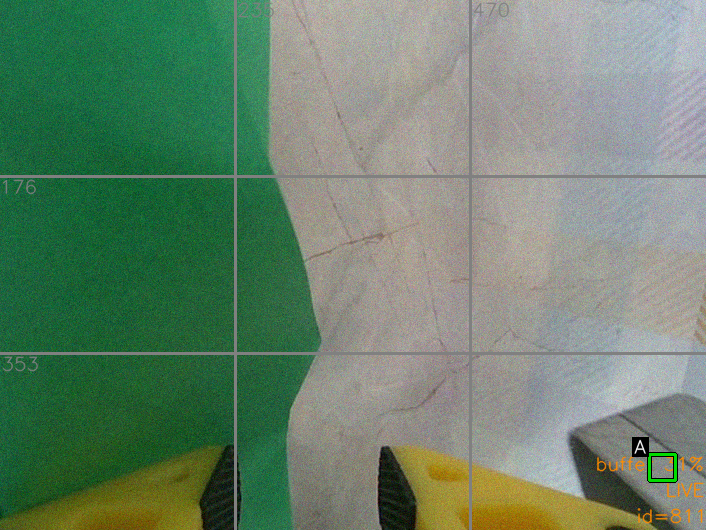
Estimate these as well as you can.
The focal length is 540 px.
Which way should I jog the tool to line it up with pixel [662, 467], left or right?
right

